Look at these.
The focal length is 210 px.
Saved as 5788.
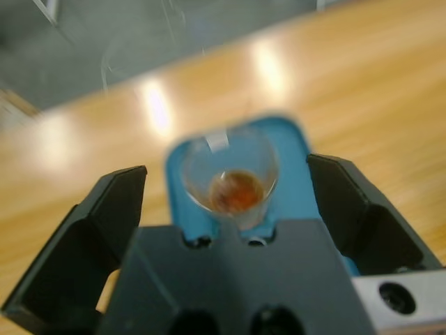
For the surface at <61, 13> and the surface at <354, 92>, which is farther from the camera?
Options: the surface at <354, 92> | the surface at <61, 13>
the surface at <61, 13>
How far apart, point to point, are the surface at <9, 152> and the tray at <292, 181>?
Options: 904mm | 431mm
431mm
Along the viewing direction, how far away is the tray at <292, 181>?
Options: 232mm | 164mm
232mm
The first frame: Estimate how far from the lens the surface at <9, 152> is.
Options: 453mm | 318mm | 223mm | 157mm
318mm
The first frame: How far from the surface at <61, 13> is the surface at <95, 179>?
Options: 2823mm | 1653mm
2823mm
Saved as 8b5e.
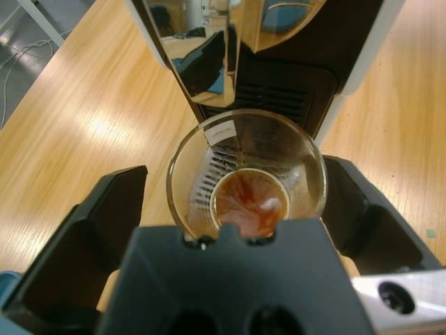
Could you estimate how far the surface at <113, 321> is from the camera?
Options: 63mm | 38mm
38mm
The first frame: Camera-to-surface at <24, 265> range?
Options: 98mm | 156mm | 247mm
247mm
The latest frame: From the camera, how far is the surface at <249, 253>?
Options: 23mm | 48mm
48mm
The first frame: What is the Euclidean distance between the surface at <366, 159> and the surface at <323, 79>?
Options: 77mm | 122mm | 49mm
122mm
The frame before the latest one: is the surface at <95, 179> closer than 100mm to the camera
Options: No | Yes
No
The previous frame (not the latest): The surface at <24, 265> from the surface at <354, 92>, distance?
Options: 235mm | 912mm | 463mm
463mm
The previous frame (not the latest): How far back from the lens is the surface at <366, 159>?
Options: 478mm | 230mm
230mm
